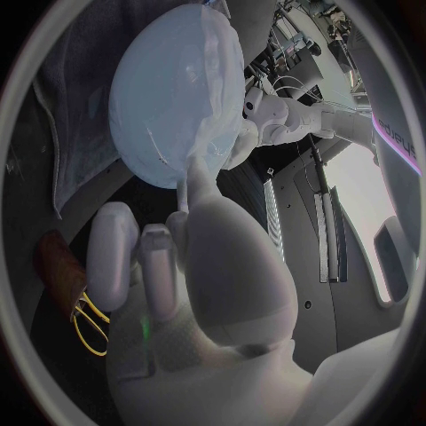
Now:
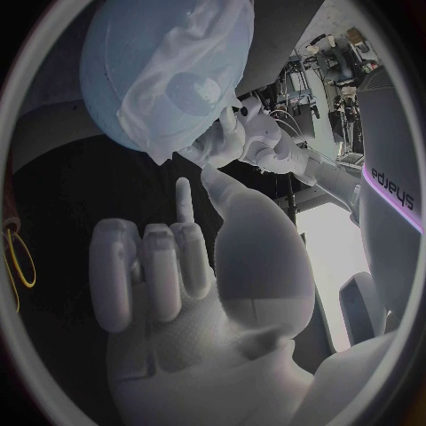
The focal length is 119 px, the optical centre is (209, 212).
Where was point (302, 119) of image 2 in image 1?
[304, 64]
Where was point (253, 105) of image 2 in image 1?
[256, 96]
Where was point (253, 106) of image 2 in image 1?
[256, 97]
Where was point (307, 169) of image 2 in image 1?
[323, 124]
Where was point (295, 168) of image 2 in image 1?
[310, 129]
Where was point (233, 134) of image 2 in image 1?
[247, 134]
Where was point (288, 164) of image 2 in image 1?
[303, 130]
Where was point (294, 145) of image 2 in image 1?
[303, 108]
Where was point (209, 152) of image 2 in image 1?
[232, 153]
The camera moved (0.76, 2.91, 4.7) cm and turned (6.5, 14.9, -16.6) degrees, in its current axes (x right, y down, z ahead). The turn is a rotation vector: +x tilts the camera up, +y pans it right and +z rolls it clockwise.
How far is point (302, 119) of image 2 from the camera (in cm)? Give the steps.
Match in image 1: (304, 64)
Lens distortion: too large to triangulate
Depth by eye ≈ 95.0 cm
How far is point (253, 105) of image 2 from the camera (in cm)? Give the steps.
Match in image 1: (256, 96)
Lens distortion: too large to triangulate
Depth by eye ≈ 19.8 cm
